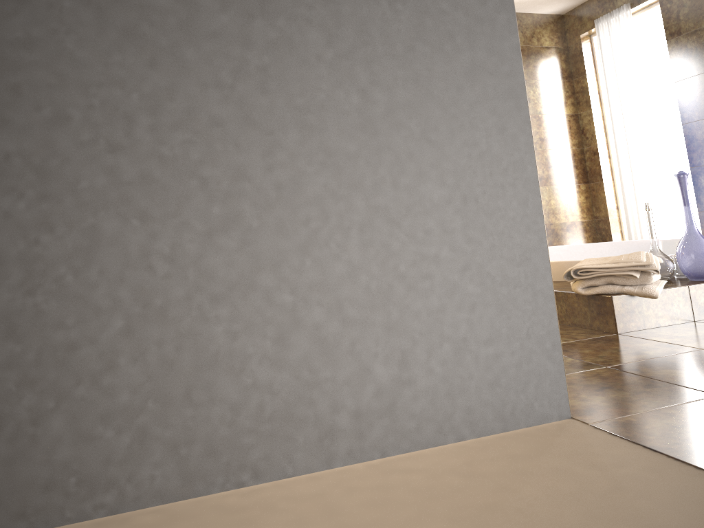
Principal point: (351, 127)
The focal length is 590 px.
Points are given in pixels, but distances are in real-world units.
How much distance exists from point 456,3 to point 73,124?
80 cm

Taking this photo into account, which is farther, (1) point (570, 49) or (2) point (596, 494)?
(1) point (570, 49)

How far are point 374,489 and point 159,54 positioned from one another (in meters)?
0.81

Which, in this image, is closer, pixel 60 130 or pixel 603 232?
pixel 60 130

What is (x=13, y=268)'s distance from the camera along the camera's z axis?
940 mm

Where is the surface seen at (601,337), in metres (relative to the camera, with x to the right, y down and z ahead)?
(0.81, 0.69, 1.94)

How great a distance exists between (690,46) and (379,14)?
14.7 ft

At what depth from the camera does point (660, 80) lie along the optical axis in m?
5.81

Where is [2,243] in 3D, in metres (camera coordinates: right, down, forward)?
(-0.55, 0.18, 0.94)

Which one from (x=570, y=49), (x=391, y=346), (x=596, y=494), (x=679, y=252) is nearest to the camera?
(x=596, y=494)

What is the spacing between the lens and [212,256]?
104 centimetres

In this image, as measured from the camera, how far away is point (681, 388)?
1.32 meters

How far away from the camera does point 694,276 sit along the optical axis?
2200mm

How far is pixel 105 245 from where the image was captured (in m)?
0.99

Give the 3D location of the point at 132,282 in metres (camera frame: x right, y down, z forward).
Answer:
(-0.37, 0.26, 0.99)

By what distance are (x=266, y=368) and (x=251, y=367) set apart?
3cm

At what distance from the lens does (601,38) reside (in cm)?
567

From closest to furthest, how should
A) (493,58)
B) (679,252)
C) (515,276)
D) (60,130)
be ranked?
(60,130) → (515,276) → (493,58) → (679,252)

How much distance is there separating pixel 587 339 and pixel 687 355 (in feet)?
1.18

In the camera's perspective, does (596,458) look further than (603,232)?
No

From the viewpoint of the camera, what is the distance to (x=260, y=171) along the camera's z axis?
1092 millimetres

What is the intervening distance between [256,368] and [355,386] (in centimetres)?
18

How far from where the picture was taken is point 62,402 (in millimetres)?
926
